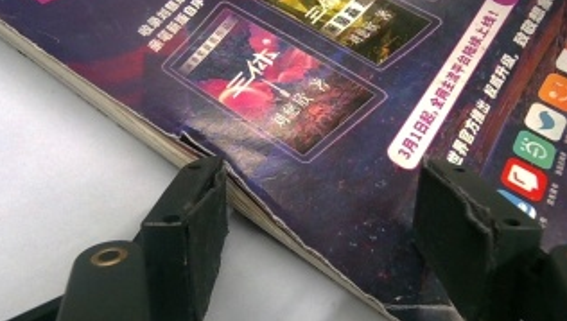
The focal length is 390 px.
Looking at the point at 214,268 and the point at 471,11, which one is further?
the point at 471,11

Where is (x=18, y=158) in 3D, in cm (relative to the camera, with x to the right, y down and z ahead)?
(-7.4, 0.0, 10.8)

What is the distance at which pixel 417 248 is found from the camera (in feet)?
0.30

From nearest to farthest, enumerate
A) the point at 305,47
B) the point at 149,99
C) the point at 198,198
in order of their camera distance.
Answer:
the point at 198,198
the point at 149,99
the point at 305,47

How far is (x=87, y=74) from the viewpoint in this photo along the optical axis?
0.362 ft

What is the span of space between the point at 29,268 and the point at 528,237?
10.7cm

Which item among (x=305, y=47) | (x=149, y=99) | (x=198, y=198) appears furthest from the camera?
(x=305, y=47)

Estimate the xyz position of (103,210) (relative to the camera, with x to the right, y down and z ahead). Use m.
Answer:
(-0.048, 0.013, 0.103)

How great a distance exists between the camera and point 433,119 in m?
0.11

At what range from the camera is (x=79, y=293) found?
0.177ft

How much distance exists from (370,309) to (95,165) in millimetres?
82

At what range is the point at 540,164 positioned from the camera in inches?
4.30

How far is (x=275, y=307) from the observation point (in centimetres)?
9.5

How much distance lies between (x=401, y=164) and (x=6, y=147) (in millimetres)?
110

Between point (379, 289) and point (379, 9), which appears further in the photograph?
point (379, 9)

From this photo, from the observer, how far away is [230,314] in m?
0.09

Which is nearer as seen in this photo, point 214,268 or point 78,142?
point 214,268

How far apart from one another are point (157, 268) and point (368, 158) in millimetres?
61

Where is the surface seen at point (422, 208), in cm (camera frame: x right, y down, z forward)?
(3.2, 1.1, 8.9)

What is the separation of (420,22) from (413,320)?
0.10m

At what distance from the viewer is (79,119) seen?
0.12 meters

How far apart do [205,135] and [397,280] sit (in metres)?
0.06

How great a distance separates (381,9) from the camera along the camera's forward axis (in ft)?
0.46
